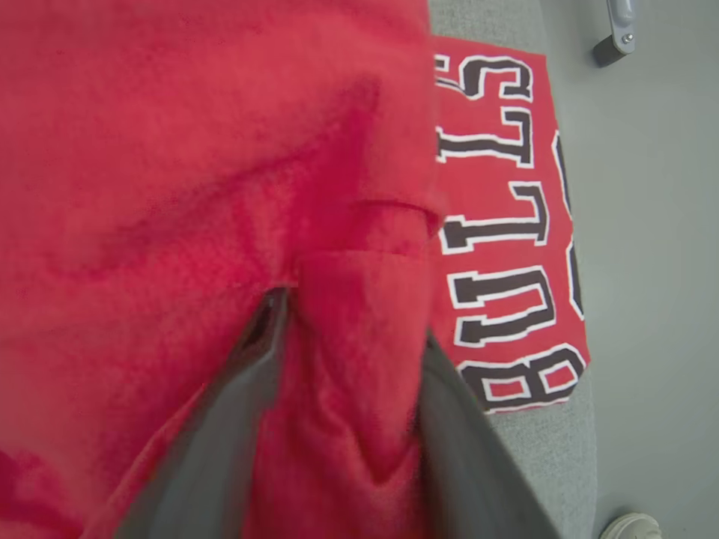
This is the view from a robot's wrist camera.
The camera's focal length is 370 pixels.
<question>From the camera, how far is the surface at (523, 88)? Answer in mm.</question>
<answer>150 millimetres</answer>
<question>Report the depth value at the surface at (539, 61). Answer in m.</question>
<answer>0.16 metres</answer>
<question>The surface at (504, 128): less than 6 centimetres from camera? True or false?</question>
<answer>false</answer>
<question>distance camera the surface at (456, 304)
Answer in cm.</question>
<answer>13 centimetres</answer>
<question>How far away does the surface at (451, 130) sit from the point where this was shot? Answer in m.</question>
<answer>0.13 metres</answer>
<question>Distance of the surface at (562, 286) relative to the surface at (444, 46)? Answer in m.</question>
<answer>0.10 metres</answer>
